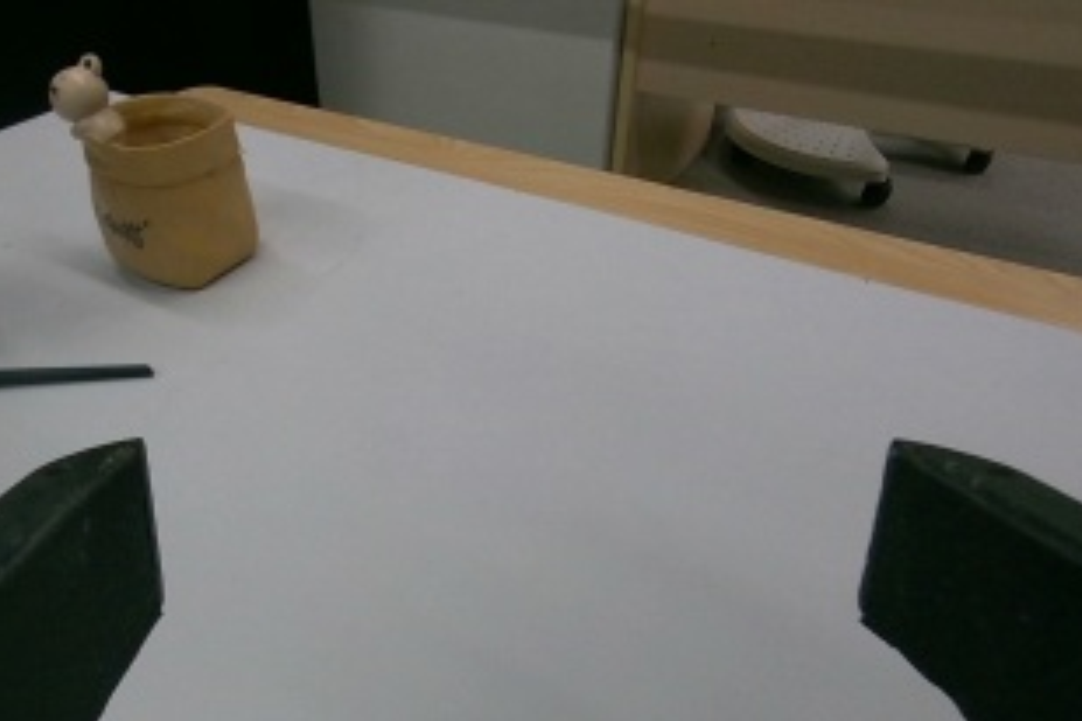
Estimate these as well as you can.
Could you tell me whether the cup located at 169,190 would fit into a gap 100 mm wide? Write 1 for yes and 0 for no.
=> 1
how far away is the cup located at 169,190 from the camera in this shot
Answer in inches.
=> Around 14 in
